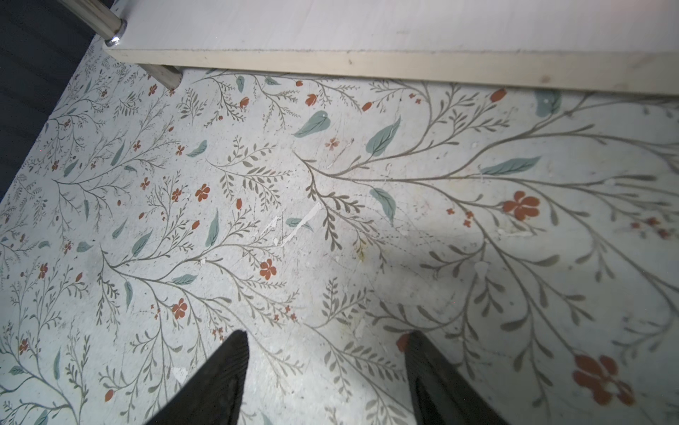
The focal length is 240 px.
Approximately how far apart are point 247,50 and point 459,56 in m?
0.12

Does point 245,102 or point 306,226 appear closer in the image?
point 306,226

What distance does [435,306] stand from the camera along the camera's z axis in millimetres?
131

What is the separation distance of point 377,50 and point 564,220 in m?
0.12

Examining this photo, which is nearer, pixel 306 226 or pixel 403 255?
pixel 403 255

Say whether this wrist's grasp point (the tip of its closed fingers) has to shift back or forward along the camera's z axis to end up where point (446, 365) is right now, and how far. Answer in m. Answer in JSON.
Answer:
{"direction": "back", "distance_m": 0.022}

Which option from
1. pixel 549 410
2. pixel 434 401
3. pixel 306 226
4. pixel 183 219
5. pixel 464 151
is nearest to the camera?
pixel 434 401

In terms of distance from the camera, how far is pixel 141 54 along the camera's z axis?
218 mm

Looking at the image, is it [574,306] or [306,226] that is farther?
[306,226]

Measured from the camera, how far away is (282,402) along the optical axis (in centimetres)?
14.7

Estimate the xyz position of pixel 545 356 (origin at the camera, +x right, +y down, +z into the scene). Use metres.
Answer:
(0.101, 0.064, 0.109)

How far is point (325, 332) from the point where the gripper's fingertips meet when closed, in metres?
0.06

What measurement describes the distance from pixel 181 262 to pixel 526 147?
266 millimetres

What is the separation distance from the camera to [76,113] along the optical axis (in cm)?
38.8

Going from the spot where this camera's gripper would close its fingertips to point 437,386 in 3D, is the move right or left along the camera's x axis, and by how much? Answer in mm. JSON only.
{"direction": "right", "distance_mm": 33}

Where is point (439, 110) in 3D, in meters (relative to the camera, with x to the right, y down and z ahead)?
(0.076, -0.061, 0.161)

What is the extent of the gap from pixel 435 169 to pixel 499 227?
4.7cm

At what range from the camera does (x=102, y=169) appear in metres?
0.31

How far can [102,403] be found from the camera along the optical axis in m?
0.20

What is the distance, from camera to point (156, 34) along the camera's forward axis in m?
0.21

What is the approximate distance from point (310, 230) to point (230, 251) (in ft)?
0.24

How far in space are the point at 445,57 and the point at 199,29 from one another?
0.18 m

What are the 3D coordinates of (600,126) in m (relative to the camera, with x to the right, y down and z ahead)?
(0.145, -0.040, 0.126)

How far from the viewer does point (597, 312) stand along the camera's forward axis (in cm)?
10.7

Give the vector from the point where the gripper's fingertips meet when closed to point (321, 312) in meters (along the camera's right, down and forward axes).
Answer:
(-0.003, 0.013, 0.059)

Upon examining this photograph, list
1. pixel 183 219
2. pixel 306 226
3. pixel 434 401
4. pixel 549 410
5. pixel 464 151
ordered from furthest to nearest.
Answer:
pixel 183 219 → pixel 306 226 → pixel 464 151 → pixel 549 410 → pixel 434 401

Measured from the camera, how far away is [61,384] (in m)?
0.23
